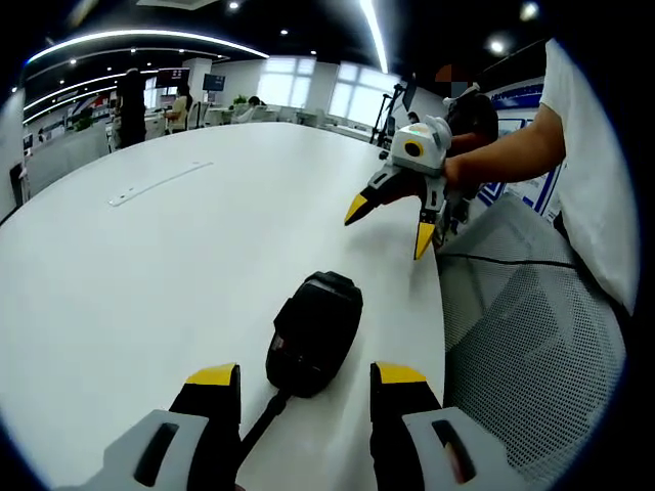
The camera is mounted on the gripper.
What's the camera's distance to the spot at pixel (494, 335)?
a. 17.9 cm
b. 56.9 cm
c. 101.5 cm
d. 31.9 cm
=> a
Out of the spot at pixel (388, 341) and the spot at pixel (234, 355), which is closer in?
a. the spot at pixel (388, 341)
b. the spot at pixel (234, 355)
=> b
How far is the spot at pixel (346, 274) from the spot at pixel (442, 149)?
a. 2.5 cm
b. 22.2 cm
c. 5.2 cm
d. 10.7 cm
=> b
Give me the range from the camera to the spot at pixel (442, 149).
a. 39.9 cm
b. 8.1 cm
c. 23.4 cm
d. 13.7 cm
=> c
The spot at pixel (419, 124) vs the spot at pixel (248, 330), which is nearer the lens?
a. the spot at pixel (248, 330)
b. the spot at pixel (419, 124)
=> a
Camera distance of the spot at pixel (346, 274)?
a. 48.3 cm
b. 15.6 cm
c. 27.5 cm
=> c
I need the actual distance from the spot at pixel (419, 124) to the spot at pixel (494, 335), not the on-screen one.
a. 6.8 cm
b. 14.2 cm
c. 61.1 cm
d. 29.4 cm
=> d
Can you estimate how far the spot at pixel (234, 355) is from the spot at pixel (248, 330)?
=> 2.8 cm
